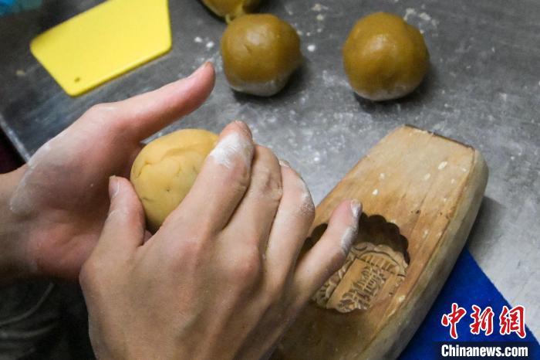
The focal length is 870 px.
Determine whether the mold cavity at <366, 266> is narrower than 9cm. Answer yes or no. Answer: yes
Range to the mold cavity at <366, 266>? No need to be exact. Answer: 47cm
